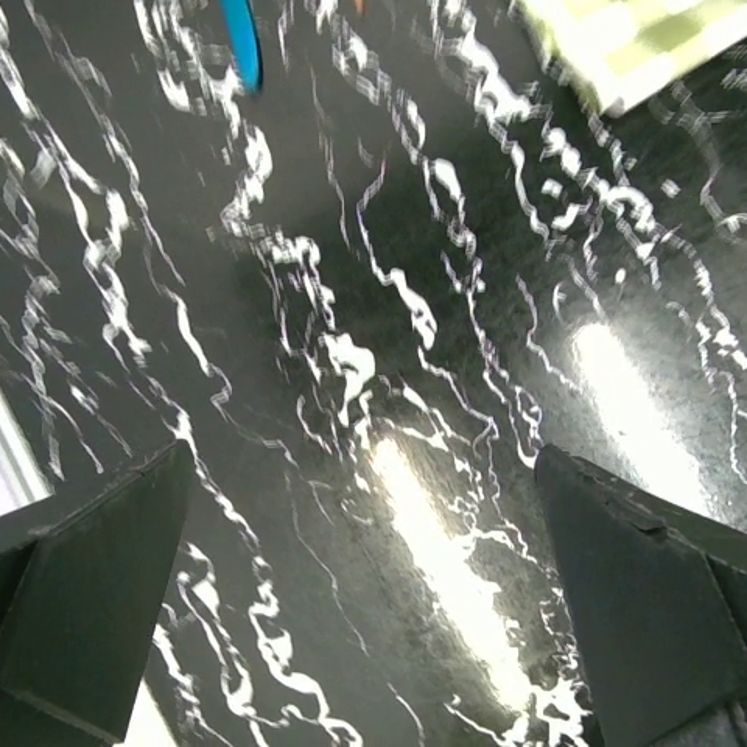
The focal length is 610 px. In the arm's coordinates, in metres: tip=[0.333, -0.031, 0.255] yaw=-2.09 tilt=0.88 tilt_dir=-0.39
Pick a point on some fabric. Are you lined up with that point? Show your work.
Fabric: pixel (623, 47)
Where the gripper would land if lowered straight down: (423, 413)
Gap right in the picture ≈ 0.112 m
Gap up in the picture ≈ 0.211 m
Picture right, in the arm's axes = (cos(yaw), sin(yaw)) = (cos(-2.09), sin(-2.09)) = (-0.496, -0.868)
Picture up, in the arm's axes = (-sin(yaw), cos(yaw)) = (0.868, -0.496)
Move = gap right × picture right + gap up × picture up = 0.112 × (-0.496, -0.868) + 0.211 × (0.868, -0.496) = (0.128, -0.202) m
Goal = tip + move = (0.333, -0.031) + (0.128, -0.202) = (0.461, -0.233) m
Length of the move = √(0.128² + (-0.202)²) = 0.239 m
Lined up (within 0.02 m)? 0.239 ≥ 0.02, so no
